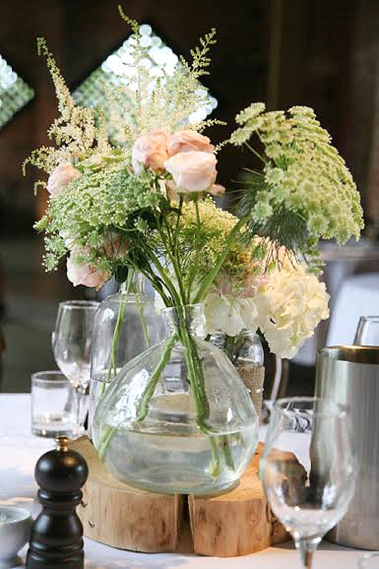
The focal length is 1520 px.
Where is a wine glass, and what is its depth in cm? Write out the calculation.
Pixel: (76, 348)
Edges: (73, 300), (79, 427)
Span in the image = sqrt((79 - 73)^2 + (427 - 300)^2) = 127 px
True span ≈ 16.9 cm
Distance = focal length * true span / span in the image = 1520 * 16.9 / 127 = 202.3 cm
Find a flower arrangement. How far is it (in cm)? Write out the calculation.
Pixel: (175, 210)
Edges: (52, 128), (327, 296)
Span in the image = sqrt((327 - 52)^2 + (296 - 128)^2) = 322 px
True span ≈ 34.9 cm
Distance = focal length * true span / span in the image = 1520 * 34.9 / 322 = 164.7 cm
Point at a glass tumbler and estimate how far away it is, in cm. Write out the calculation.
Pixel: (52, 405)
Edges: (46, 371), (57, 436)
Span in the image = sqrt((57 - 46)^2 + (436 - 371)^2) = 66 px
True span ≈ 8.9 cm
Distance = focal length * true span / span in the image = 1520 * 8.9 / 66 = 205.0 cm
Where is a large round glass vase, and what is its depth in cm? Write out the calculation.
Pixel: (178, 415)
Edges: (168, 492), (189, 306)
Span in the image = sqrt((189 - 168)^2 + (492 - 306)^2) = 187 px
True span ≈ 19.8 cm
Distance = focal length * true span / span in the image = 1520 * 19.8 / 187 = 160.9 cm
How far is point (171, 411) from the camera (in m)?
1.60
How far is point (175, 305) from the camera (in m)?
1.66
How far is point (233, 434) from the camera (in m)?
1.61
